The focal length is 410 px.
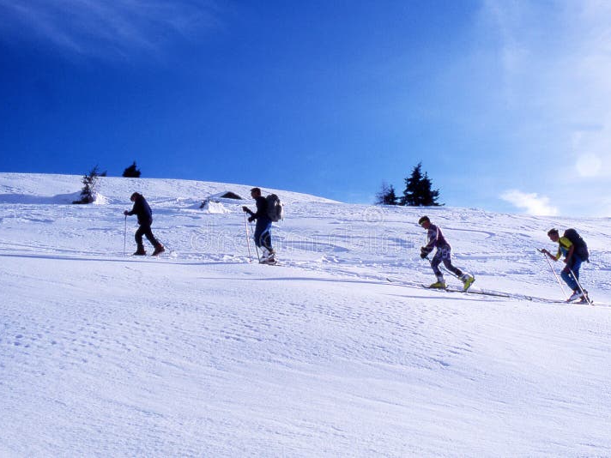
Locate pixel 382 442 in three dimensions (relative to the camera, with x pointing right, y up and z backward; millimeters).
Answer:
(354, -980, -1884)

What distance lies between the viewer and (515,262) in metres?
11.8

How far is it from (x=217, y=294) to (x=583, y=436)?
3.58 meters

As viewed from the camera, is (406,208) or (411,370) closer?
(411,370)

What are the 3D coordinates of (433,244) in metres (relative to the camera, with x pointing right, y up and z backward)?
(2.49, -0.31, -7.91)

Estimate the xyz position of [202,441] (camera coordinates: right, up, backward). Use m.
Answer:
(-0.44, -0.92, -1.80)

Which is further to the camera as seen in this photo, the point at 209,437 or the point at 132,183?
the point at 132,183

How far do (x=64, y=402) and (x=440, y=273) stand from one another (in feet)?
22.4

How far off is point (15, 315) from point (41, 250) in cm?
706

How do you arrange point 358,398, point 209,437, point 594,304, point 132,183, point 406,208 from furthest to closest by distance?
point 132,183, point 406,208, point 594,304, point 358,398, point 209,437

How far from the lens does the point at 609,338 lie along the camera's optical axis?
391 centimetres

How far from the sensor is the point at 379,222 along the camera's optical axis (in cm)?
1757

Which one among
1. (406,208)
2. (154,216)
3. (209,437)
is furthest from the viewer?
(406,208)

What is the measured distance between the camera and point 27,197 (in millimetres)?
26106

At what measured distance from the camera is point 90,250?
10107 millimetres

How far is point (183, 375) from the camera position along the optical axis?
2530 millimetres

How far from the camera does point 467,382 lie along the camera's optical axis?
8.89ft

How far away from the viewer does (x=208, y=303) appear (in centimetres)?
423

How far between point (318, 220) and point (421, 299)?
41.1 feet

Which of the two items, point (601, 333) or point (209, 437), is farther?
point (601, 333)

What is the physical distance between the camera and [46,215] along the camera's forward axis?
56.2 feet

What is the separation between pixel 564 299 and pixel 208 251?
8.05 m

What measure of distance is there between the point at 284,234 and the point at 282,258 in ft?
14.0
